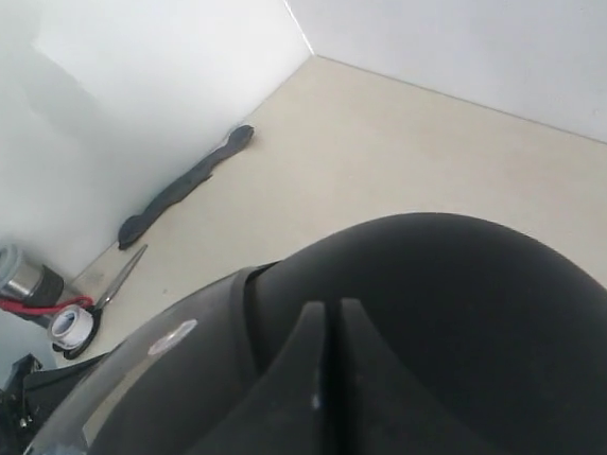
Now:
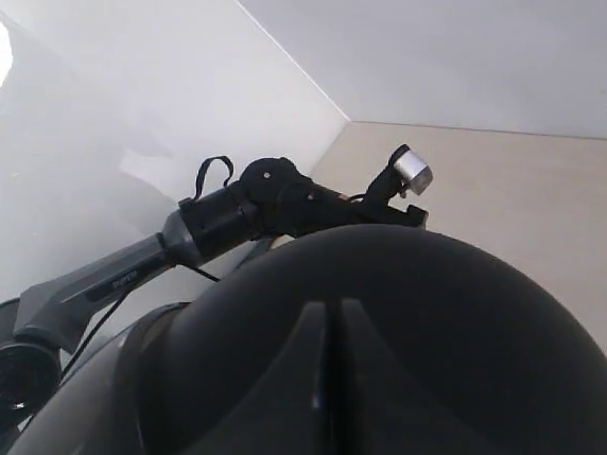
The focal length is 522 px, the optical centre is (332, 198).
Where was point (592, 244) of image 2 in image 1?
[555, 237]
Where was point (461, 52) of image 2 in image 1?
[472, 17]
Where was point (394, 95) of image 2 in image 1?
[377, 41]
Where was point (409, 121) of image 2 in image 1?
[383, 71]
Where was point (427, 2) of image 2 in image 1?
out of view
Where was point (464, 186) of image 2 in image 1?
[433, 152]
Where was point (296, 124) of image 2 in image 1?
[261, 44]
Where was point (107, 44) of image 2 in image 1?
out of view
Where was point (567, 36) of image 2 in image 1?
[593, 32]
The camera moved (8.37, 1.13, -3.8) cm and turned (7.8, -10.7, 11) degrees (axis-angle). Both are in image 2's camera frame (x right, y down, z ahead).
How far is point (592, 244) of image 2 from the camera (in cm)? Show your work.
In image 1: (555, 237)
Lens distortion: small
Without the rotation = (555, 237) rotated by (-7.8, 10.7, -11) degrees = (697, 258)
Disparity in x = 697 - 592 = 105 px
Pixels from centre = 697 - 332 = 365 px
Depth = (focal length · move right - pixels from centre · move ahead) / disparity = (522 · 8.37 - 365 · (-3.8)) / 105 = (4369.14 - (-1387)) / 105 = 5756.14 / 105 = 54.8 cm
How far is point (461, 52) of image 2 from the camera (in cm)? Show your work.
In image 1: (472, 17)
Lens distortion: small
Without the rotation = (472, 17) rotated by (-7.8, 10.7, -11) degrees = (542, 52)
Disparity in x = 542 - 461 = 81 px
Pixels from centre = 542 - 332 = 210 px
Depth = (focal length · move right - pixels from centre · move ahead) / disparity = (522 · 8.37 - 210 · (-3.8)) / 81 = (4369.14 - (-798)) / 81 = 5167.14 / 81 = 63.8 cm
